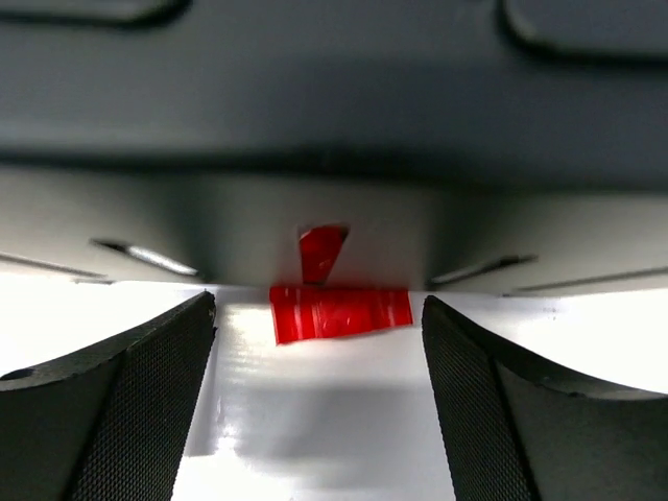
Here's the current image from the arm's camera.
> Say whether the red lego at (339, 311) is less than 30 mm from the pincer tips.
Yes.
